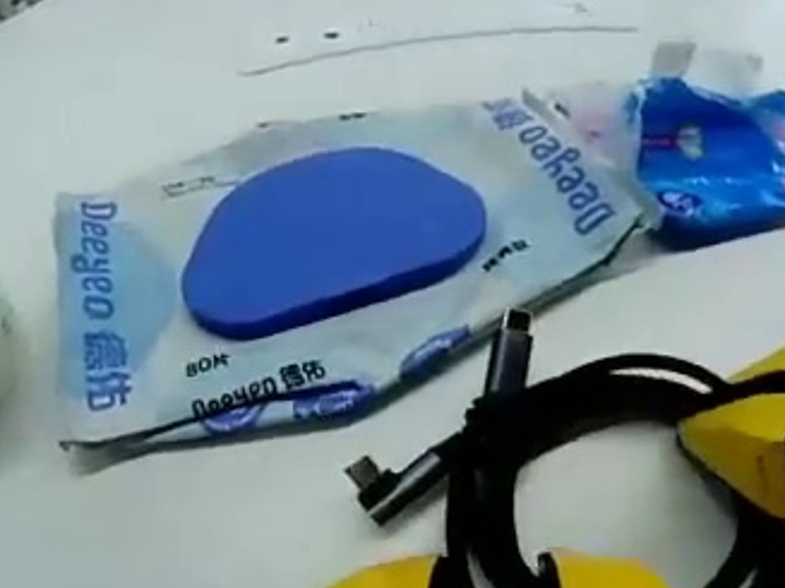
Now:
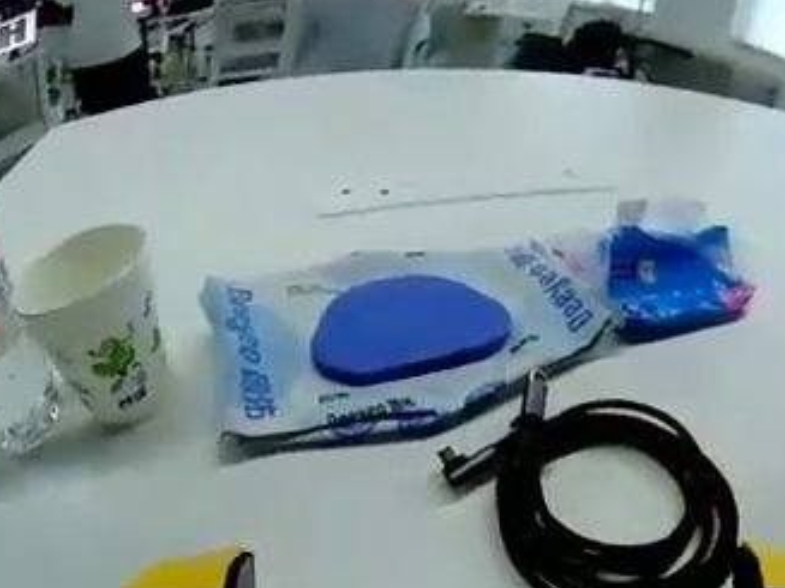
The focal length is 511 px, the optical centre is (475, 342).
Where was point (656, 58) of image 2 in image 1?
out of view
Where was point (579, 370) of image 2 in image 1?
[589, 296]
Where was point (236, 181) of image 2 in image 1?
[155, 47]
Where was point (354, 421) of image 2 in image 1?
[231, 407]
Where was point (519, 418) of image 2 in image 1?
[480, 402]
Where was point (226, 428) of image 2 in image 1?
[61, 432]
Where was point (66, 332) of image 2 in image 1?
out of view
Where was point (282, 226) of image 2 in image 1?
[193, 96]
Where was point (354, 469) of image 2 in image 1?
[236, 482]
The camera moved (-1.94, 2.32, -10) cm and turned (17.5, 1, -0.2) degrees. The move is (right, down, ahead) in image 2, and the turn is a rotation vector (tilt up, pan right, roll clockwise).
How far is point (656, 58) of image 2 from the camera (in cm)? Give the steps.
Match in image 1: out of view, so can't triangulate
Depth by eye ≈ 241.8 cm
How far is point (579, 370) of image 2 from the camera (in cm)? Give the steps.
Match in image 1: (589, 296)
Lens distortion: small
Corrected for the turn = (589, 296) rotated by (-17.5, -1, 0.2) degrees = (582, 454)
Parallax in y = 454 − 370 = 84 px
Pixels from centre = 454 − 342 = 112 px
Depth = (focal length × move down − pixels from centre × move ahead) / parallax = (511 × 2.32 − 112 × (-10)) / 84 = (1185.52 − (-1120)) / 84 = 2305.52 / 84 = 27.4 cm
